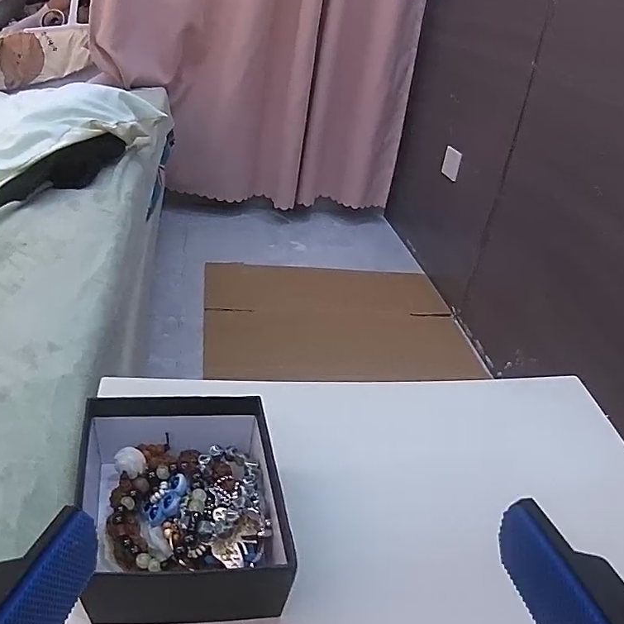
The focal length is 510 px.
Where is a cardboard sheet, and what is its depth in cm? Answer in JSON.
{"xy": [320, 325], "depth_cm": 129.3}
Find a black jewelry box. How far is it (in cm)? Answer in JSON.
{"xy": [117, 597], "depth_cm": 21.2}
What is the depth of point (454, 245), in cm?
140.0
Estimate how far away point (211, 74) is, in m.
1.433
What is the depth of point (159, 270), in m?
1.404
